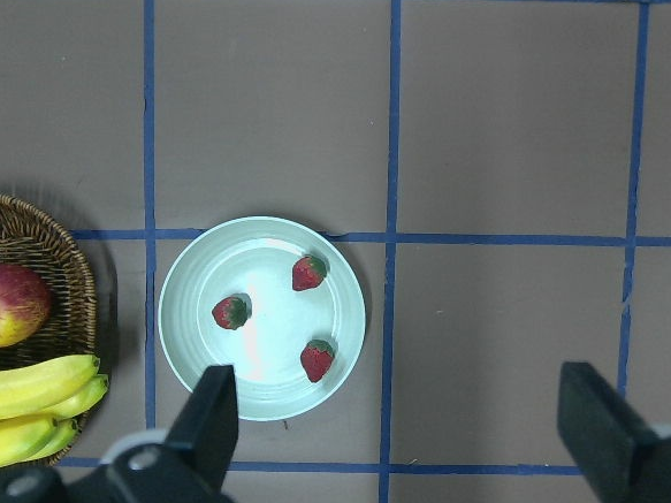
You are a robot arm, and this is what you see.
> What's the distance from my viewpoint to the surface at (526, 283)? Measure in centimetres.
53.1
> What's the depth to the surface at (368, 7)? Measure in centimetres.
51.7
> Camera distance of the surface at (274, 159)? Measure in centimetres.
53.1
> At what distance from the camera does the surface at (13, 175) appear? Measure in centimetres.
54.1
